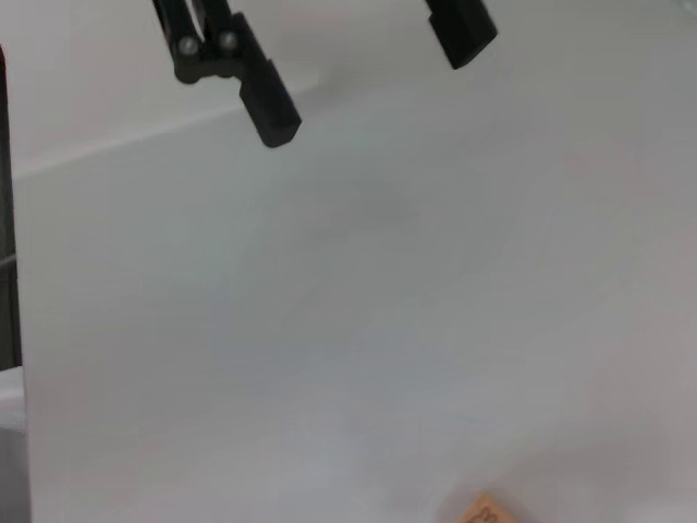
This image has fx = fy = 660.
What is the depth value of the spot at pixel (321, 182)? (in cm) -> About 26cm.
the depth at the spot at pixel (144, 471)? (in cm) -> About 24cm.
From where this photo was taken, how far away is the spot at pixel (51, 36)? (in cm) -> About 31cm.
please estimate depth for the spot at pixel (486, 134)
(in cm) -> About 26cm.
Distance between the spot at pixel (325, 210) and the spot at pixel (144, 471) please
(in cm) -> About 12cm.
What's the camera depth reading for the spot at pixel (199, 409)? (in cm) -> About 24cm.
